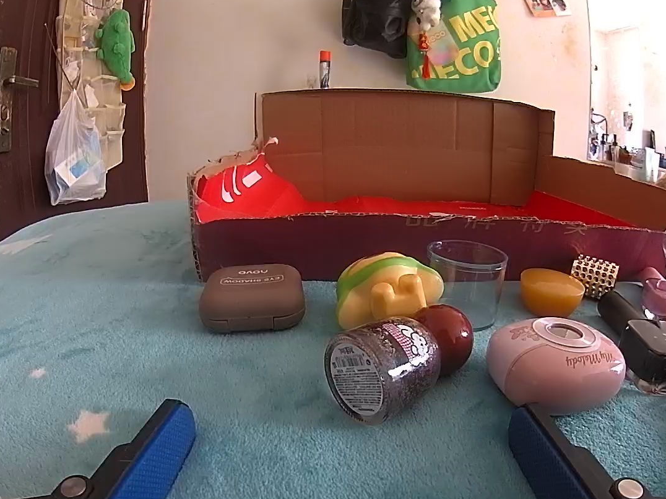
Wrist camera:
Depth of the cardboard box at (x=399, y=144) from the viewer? 16.7 inches
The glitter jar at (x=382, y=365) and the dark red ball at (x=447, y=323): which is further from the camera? the dark red ball
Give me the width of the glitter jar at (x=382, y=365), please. 1.4 inches
